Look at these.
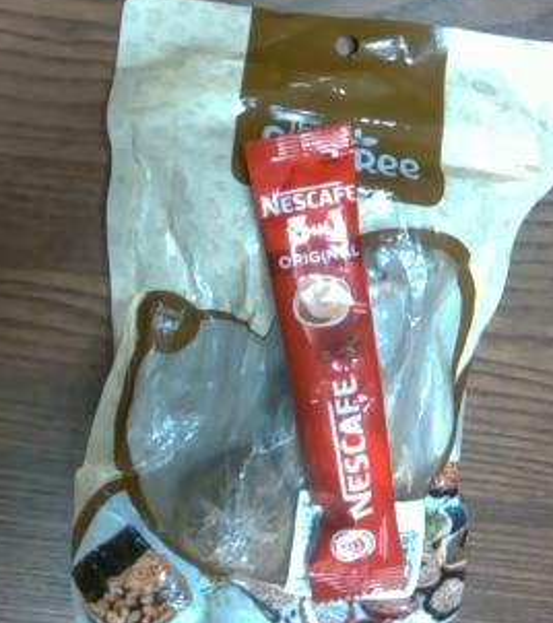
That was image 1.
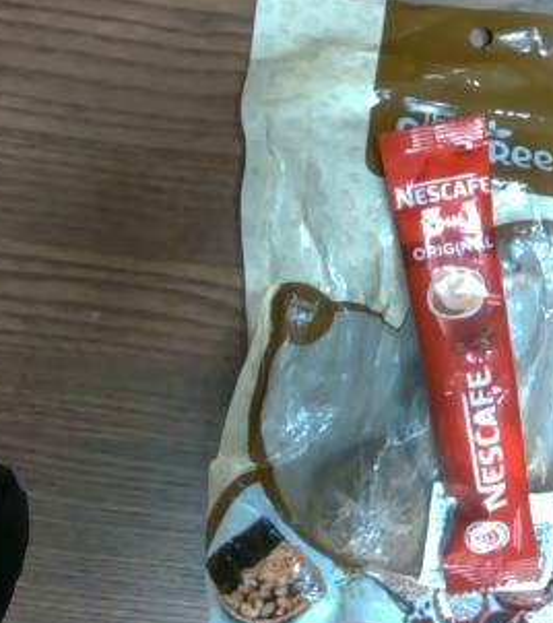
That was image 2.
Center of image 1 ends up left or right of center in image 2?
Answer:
right
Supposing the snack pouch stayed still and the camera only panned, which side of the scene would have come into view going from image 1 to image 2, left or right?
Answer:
left
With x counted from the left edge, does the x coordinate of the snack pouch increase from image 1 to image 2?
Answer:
yes
